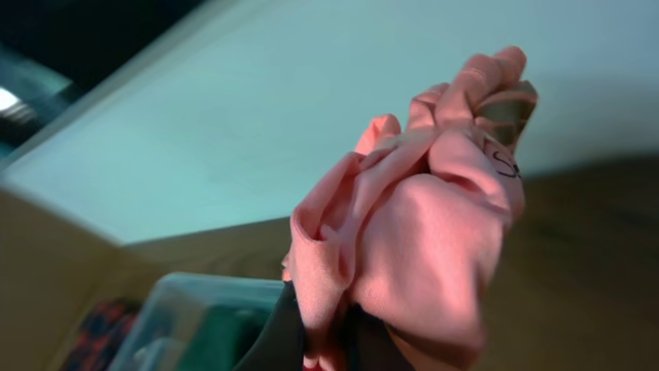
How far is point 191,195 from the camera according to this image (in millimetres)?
723

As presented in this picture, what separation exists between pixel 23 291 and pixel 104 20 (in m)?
0.82

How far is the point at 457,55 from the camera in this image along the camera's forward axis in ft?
1.09

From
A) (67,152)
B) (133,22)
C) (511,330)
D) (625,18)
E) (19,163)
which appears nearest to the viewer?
(625,18)

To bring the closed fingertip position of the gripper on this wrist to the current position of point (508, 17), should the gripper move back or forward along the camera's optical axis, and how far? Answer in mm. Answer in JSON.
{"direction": "forward", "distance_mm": 206}

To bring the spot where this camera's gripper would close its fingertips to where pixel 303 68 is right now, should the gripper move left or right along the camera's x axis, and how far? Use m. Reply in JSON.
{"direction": "left", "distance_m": 0.027}

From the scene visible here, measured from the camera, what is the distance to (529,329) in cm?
35.8

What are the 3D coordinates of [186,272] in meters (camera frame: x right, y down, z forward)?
(-0.332, 0.210, 0.792)

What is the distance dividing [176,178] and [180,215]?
18.0cm

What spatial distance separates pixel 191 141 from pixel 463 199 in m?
0.55

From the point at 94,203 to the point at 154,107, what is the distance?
56.8 centimetres

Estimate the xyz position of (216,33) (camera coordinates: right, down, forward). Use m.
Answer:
(-0.128, -0.175, 0.386)

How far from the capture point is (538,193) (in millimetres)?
443

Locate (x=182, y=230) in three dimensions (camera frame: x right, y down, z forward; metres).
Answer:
(-0.387, 0.124, 0.896)

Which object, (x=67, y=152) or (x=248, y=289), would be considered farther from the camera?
(x=67, y=152)

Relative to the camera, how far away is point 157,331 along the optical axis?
51.2 centimetres

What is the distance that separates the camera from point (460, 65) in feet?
1.11

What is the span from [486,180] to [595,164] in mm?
443

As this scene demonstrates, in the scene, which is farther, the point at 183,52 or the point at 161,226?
the point at 161,226

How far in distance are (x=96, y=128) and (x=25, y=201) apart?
50.8 centimetres

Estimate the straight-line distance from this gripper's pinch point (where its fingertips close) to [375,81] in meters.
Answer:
0.33

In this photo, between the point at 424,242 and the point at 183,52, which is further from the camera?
the point at 183,52

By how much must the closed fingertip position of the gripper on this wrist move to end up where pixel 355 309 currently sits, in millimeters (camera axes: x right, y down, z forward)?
(7, -7, -20)

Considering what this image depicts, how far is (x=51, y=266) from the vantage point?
91.7cm

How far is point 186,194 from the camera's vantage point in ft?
2.38

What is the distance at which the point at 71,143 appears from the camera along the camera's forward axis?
677mm

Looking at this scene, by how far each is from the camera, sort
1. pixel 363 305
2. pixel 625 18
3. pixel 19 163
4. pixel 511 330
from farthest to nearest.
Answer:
pixel 19 163 > pixel 511 330 > pixel 625 18 > pixel 363 305
